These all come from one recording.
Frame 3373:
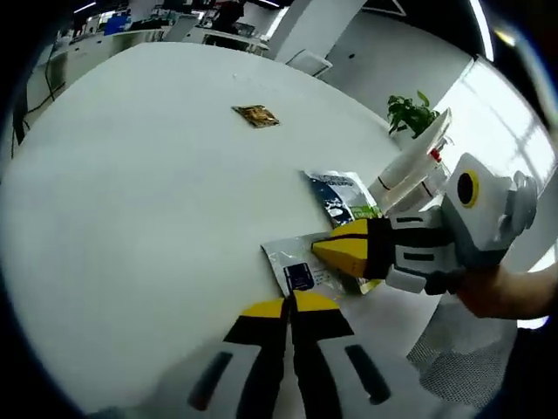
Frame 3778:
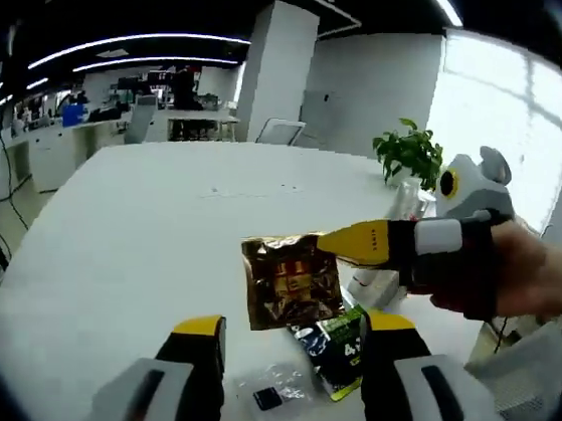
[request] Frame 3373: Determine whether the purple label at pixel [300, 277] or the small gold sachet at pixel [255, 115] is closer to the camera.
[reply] the purple label
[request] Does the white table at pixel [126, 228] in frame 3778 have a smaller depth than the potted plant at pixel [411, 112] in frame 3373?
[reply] yes
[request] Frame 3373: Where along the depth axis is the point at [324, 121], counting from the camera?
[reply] around 39.1cm
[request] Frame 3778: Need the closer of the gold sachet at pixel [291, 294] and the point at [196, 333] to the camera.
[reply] the point at [196, 333]
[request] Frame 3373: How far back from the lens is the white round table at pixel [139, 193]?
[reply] around 11.5cm
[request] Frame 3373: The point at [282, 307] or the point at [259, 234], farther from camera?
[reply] the point at [259, 234]
